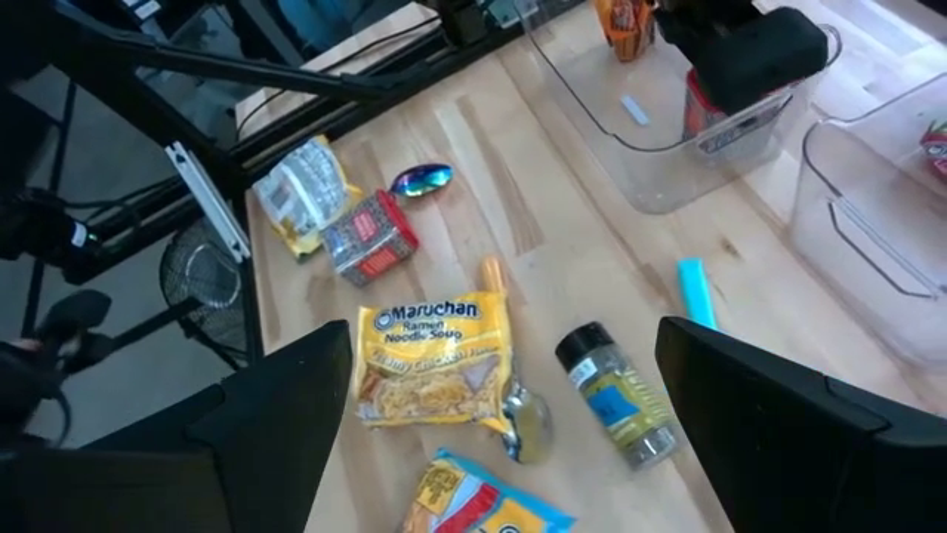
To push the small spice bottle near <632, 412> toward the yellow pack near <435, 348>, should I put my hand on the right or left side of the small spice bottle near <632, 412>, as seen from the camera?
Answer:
Right.
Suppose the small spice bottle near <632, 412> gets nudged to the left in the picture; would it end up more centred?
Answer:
Yes.
